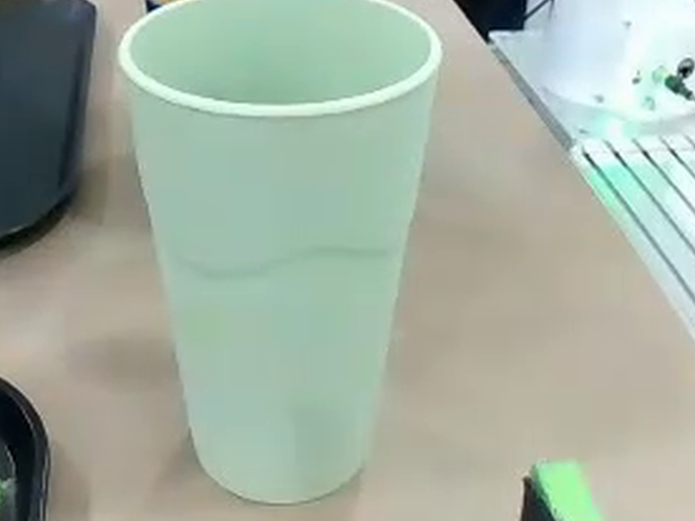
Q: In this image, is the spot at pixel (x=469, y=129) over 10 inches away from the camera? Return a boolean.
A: true
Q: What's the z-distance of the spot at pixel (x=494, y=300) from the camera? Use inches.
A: 16.1 inches
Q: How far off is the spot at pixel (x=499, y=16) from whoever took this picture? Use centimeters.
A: 274.4 centimeters
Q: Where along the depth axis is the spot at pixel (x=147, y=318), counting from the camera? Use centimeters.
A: 38.9 centimeters
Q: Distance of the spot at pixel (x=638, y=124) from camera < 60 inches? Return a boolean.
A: true
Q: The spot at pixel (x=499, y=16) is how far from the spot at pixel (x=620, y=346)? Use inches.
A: 98.9 inches
